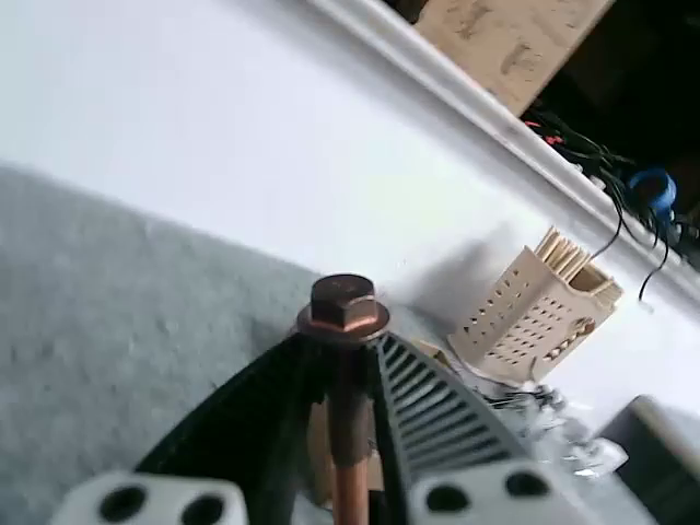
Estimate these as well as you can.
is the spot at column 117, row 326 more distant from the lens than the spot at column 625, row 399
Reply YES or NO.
NO

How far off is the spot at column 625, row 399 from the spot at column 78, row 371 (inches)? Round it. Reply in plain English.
Around 38 inches, point to point.

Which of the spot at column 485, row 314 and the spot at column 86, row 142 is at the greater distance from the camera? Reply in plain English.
The spot at column 485, row 314 lies farther out.

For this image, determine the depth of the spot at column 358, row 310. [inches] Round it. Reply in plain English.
Somewhere near 5 inches.

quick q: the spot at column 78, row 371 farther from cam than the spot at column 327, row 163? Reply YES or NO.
NO

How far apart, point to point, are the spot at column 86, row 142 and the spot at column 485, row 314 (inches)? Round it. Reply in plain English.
I'd say 19 inches.

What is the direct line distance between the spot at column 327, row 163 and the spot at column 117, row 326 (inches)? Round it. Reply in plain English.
roughly 10 inches

